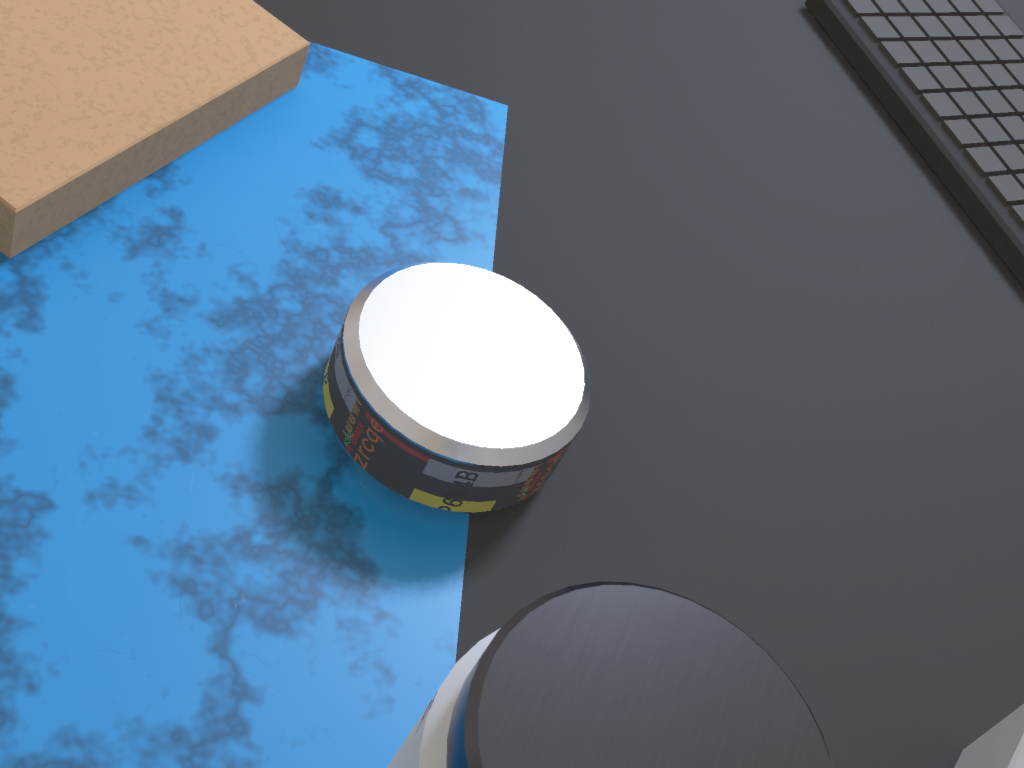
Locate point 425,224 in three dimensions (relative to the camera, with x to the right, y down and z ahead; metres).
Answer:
(-0.033, -0.061, 0.547)

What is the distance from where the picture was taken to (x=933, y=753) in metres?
0.473

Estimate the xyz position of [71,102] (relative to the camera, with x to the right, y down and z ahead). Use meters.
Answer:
(-0.150, -0.096, 0.490)

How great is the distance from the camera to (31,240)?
1.548 feet

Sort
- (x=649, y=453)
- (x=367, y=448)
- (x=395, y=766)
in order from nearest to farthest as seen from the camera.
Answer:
(x=395, y=766)
(x=367, y=448)
(x=649, y=453)

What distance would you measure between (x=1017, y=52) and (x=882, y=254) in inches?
8.02

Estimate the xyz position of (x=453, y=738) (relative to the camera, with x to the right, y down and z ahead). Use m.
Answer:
(-0.011, 0.067, 0.271)

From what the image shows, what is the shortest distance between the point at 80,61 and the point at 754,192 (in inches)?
11.43

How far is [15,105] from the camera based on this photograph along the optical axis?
0.480 metres

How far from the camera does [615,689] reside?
0.919 feet

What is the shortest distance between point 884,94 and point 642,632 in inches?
19.21

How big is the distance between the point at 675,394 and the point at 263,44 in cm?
20.4

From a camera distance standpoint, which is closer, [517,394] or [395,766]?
[395,766]

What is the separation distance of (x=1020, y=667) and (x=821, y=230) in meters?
0.213

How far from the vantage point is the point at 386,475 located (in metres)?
0.454

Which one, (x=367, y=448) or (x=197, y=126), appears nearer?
(x=367, y=448)

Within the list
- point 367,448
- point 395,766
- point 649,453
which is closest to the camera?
point 395,766

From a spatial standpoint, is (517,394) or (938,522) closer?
(517,394)

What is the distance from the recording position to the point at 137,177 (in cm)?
50.6

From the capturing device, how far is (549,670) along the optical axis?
27.8 cm

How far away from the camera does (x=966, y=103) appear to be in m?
0.710

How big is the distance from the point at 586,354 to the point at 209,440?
0.494 ft

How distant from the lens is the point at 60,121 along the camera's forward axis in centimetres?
48.2
